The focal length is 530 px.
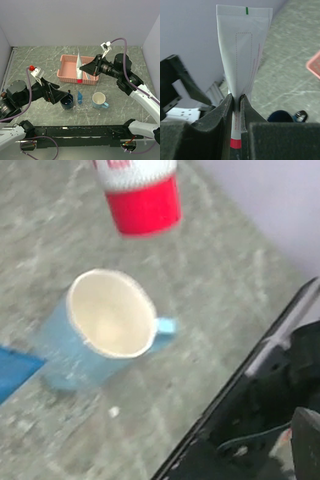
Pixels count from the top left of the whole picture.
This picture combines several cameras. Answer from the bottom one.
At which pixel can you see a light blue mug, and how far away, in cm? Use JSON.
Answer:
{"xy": [103, 324], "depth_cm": 49.1}

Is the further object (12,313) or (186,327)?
(186,327)

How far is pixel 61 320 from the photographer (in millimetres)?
424

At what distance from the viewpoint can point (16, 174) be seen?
61.8 centimetres

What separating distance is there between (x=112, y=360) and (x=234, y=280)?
0.356 meters

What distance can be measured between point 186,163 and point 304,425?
730 millimetres

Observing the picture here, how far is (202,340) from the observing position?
64.5 centimetres

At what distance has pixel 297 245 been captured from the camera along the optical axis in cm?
83.0

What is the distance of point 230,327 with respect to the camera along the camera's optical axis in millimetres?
685

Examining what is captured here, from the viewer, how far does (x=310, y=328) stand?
21.69 inches

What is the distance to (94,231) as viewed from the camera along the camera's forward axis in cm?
63.9

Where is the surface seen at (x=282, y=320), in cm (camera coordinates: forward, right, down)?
(74.8, 17.3, 0.1)

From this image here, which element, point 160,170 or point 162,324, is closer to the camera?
point 160,170

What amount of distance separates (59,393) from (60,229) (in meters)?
0.205

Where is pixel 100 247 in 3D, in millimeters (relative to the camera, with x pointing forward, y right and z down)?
(632, -70, -85)

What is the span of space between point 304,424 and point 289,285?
27.23 inches

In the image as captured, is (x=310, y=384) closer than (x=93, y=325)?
No

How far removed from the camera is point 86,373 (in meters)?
0.434
